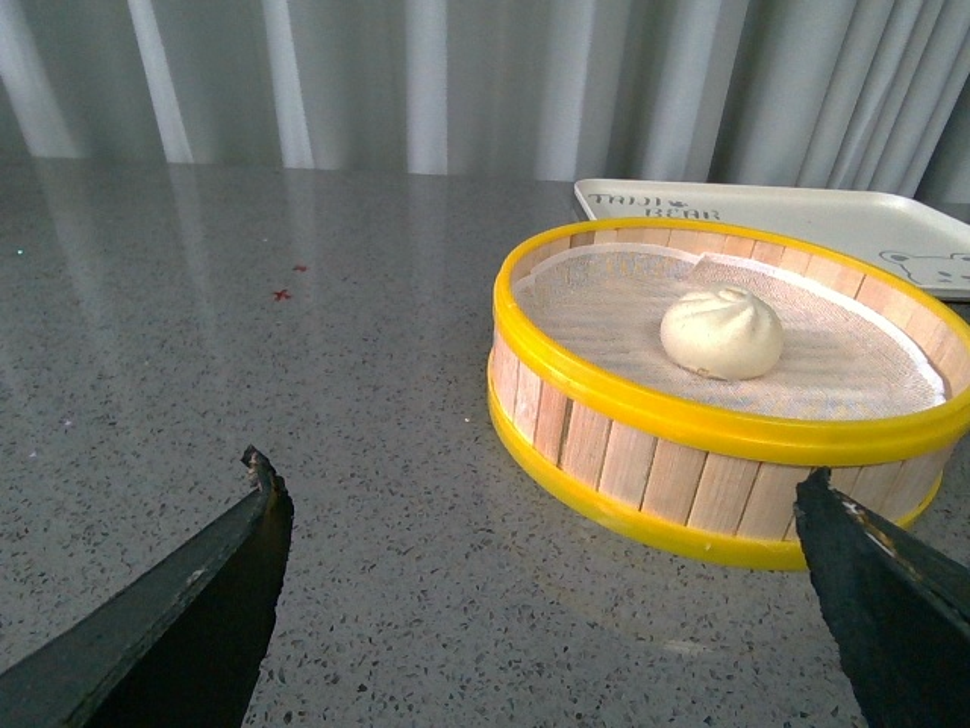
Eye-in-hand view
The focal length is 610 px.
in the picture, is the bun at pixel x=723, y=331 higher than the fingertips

Yes.

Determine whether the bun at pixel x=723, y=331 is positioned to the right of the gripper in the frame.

Yes

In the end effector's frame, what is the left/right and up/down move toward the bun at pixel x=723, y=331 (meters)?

It's 0.105m to the right and 0.056m down in the gripper's frame.

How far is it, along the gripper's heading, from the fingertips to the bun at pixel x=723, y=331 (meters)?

Approx. 0.179m.

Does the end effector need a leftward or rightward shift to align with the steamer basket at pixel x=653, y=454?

For the steamer basket at pixel x=653, y=454, it's right.

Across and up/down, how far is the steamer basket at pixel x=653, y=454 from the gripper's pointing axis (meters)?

Go 0.053m to the right and 0.067m down.

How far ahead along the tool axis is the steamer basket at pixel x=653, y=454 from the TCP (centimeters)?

Approx. 9.9cm.

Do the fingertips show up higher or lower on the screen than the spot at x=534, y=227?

In the frame, the fingertips appear lower than the spot at x=534, y=227.

